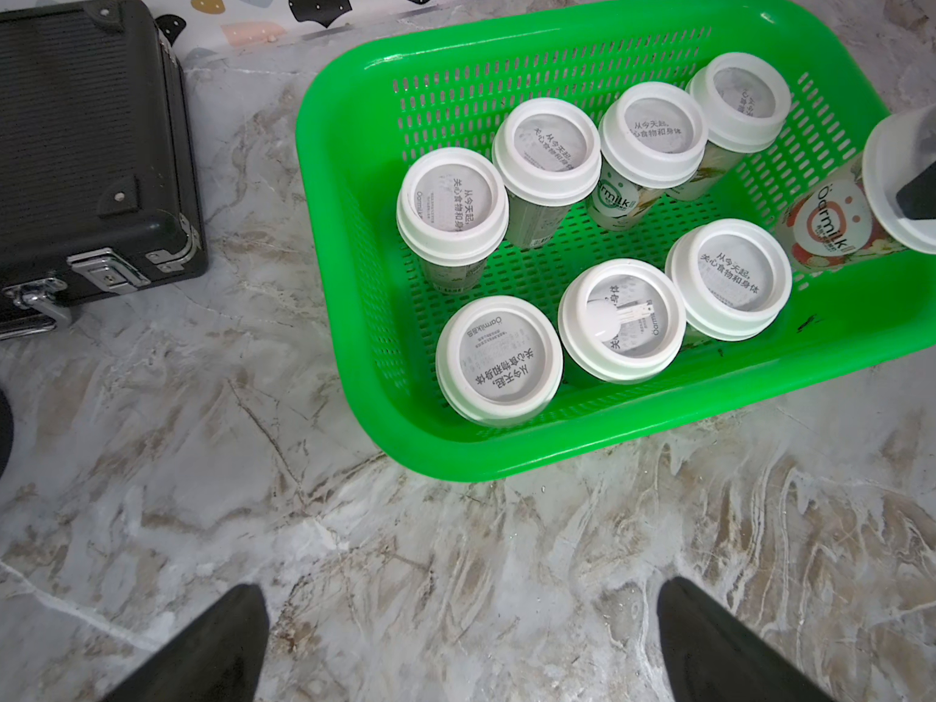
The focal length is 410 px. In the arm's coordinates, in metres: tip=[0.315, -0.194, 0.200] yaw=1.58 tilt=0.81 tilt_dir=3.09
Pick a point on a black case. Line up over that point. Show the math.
Black case: at (8, 148)
Going straight down, the gripper lands at: (441, 547)
Error right in the picture ≈ -0.292 m
Error up in the picture ≈ 0.234 m
Picture right, in the arm's axes = (cos(yaw), sin(yaw)) = (cos(1.58), sin(1.58)) = (-0.009, 1.000)
Picture up, in the arm's axes = (-sin(yaw), cos(yaw)) = (-1.000, -0.009)
Move = error right · picture right + error up · picture up = -0.292 · (-0.009, 1.000) + 0.234 · (-1.000, -0.009) = (-0.231, -0.294) m
Target = tip + move = (0.315, -0.194) + (-0.231, -0.294) = (0.084, -0.488) m
Length of the move = √((-0.231)² + (-0.294)²) = 0.374 m
Lined up before moving (within 0.02 m)? 0.374 ≥ 0.02, so no
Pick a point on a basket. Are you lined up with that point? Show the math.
Basket: at (642, 425)
Going straight down, the gripper lands at: (441, 547)
Error right in the picture ≈ 0.096 m
Error up in the picture ≈ 0.057 m
Picture right, in the arm's axes = (cos(yaw), sin(yaw)) = (cos(1.58), sin(1.58)) = (-0.009, 1.000)
Picture up, in the arm's axes = (-sin(yaw), cos(yaw)) = (-1.000, -0.009)
Move = error right · picture right + error up · picture up = 0.096 · (-0.009, 1.000) + 0.057 · (-1.000, -0.009) = (-0.058, 0.095) m
Target = tip + move = (0.315, -0.194) + (-0.058, 0.095) = (0.257, -0.099) m
Length of the move = √((-0.058)² + 0.095²) = 0.111 m
Lined up (within 0.02 m)? 0.111 ≥ 0.02, so no
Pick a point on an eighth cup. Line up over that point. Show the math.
Eighth cup: at (825, 227)
Going straight down, the gripper lands at: (441, 547)
Error right in the picture ≈ 0.222 m
Error up in the picture ≈ 0.170 m
Picture right, in the arm's axes = (cos(yaw), sin(yaw)) = (cos(1.58), sin(1.58)) = (-0.009, 1.000)
Picture up, in the arm's axes = (-sin(yaw), cos(yaw)) = (-1.000, -0.009)
Move = error right · picture right + error up · picture up = 0.222 · (-0.009, 1.000) + 0.170 · (-1.000, -0.009) = (-0.172, 0.220) m
Target = tip + move = (0.315, -0.194) + (-0.172, 0.220) = (0.143, 0.026) m
Length of the move = √((-0.172)² + 0.220²) = 0.279 m
Lined up before moving (within 0.02 m)? 0.279 ≥ 0.02, so no
